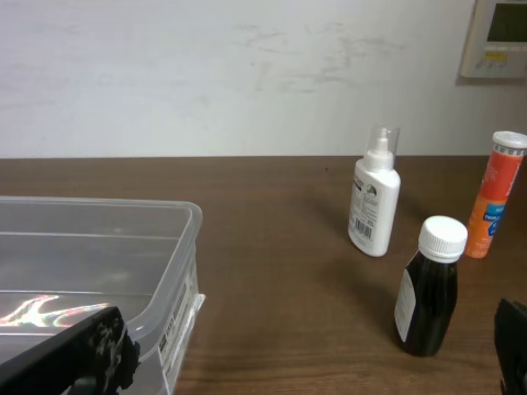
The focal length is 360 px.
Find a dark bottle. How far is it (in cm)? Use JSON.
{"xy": [426, 301], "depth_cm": 25.6}
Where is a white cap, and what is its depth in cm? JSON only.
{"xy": [444, 230], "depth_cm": 24.0}
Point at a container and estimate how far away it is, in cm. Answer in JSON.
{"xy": [55, 258], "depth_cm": 30.9}
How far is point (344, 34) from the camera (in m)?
0.54
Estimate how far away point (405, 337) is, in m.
0.28
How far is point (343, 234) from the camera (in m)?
0.43
